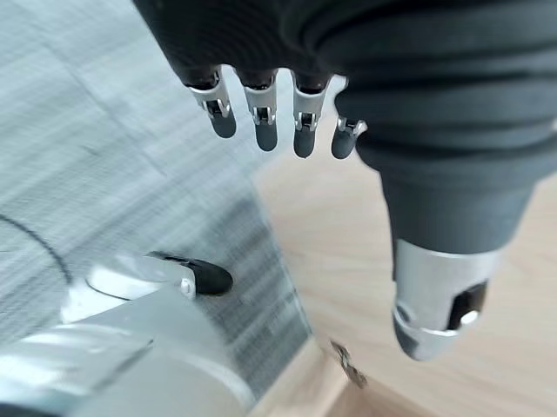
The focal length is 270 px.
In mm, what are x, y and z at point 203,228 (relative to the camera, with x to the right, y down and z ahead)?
(-178, 10, 597)

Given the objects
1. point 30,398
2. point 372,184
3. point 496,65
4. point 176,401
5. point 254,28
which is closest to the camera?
point 496,65

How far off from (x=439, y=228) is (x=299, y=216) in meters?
0.424

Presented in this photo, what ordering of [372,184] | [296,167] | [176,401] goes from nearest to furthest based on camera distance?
[176,401], [372,184], [296,167]

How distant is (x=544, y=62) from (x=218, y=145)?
634 mm

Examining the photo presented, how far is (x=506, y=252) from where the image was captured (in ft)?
0.724

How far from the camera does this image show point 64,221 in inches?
19.75

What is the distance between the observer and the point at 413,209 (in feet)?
0.208

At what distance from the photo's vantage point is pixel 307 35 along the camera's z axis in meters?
0.057

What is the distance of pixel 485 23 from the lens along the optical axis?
0.039 metres

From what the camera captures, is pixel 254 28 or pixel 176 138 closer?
pixel 254 28

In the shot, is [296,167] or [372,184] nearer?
[372,184]

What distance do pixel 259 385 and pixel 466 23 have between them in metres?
0.699

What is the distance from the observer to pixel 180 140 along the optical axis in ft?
1.953

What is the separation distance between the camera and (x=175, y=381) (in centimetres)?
20.6

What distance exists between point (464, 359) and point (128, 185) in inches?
24.03

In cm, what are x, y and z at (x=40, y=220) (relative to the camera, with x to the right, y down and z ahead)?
(-43.7, -0.6, 48.8)

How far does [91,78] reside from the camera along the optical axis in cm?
54.1

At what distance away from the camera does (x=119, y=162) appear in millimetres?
546

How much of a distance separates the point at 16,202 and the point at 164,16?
601 millimetres

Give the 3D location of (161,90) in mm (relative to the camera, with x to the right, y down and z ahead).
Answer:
(-265, -287, 590)

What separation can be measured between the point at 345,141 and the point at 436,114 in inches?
4.40

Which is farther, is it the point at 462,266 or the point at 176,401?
the point at 176,401
